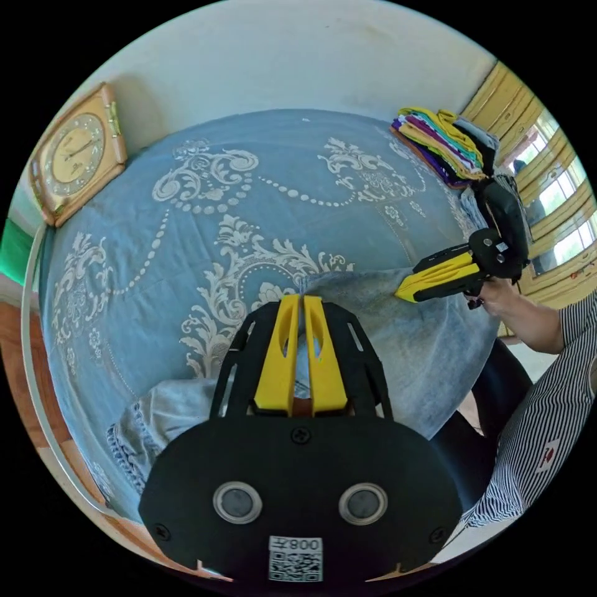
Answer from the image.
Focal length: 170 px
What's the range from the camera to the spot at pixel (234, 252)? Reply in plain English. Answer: Approximately 12.3 inches.
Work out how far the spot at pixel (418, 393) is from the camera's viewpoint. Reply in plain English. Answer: Estimated at 11.3 inches.
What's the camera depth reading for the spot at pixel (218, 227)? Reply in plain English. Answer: Its depth is about 12.5 inches.
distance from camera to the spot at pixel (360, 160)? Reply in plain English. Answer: The spot at pixel (360, 160) sits about 18.2 inches away.
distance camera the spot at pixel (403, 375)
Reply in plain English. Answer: Close to 11.4 inches.
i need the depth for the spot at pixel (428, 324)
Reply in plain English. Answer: That's 13.0 inches.
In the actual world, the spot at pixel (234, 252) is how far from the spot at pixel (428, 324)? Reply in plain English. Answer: Straight line: 17.3 inches.
